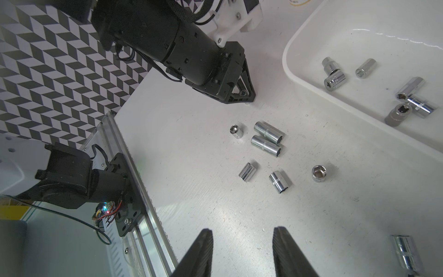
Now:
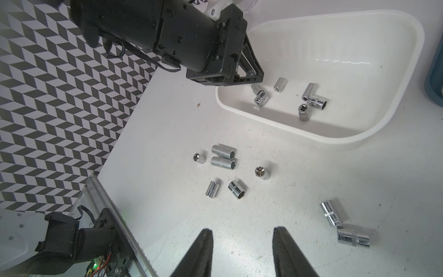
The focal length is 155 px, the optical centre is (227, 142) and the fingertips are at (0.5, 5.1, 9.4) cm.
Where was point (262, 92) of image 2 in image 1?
[339, 71]
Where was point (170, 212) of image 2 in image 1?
[191, 180]
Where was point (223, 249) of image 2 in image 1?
[247, 241]
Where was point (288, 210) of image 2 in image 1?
[342, 226]
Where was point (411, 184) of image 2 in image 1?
out of view
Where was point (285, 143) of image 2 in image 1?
[354, 145]
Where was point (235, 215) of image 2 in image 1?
[270, 210]
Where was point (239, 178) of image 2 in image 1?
[282, 169]
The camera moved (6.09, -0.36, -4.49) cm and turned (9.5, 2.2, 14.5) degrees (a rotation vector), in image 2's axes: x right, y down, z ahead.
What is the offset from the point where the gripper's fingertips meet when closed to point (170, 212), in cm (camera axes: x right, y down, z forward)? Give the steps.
Same point in image 1: (191, 180)
Lens distortion: small
With the camera's turn undone = (191, 180) rotated by (-9.5, -2.2, -14.5) degrees = (197, 218)
Parallax in x = 197 - 170 = 27 px
Pixels from centre = 197 - 227 = -30 px
Depth = (focal length · move right - pixels from centre · move ahead) / parallax = (155 · 6.09 - (-30) · (-4.49)) / 27 = (943.95 - 134.7) / 27 = 809.25 / 27 = 30.0 cm
Right of the camera ≈ -11.2 cm
Down from the camera ≈ 12.6 cm
From the fingertips = (right, down, depth) - fingertips = (-11.2, 12.6, 30.0) - (0.5, 5.1, 9.4) = (-11.7, 7.5, 20.6) cm
Would the fingertips close on that exact spot? no
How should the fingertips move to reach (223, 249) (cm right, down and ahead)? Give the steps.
Same point in image 1: (247, 241)
Lens distortion: small
With the camera's turn undone = (247, 241) rotated by (-9.5, -2.2, -14.5) degrees = (274, 272)
Parallax in x = 274 - 223 = 51 px
Pixels from centre = 274 - 227 = 47 px
Depth = (focal length · move right - pixels from centre · move ahead) / parallax = (155 · 6.09 - 47 · (-4.49)) / 51 = (943.95 - (-211.03)) / 51 = 1154.98 / 51 = 22.6 cm
Right of the camera ≈ -0.7 cm
Down from the camera ≈ 14.5 cm
From the fingertips = (right, down, depth) - fingertips = (-0.7, 14.5, 22.6) - (0.5, 5.1, 9.4) = (-1.2, 9.4, 13.2) cm
Would the fingertips close on that exact spot? no
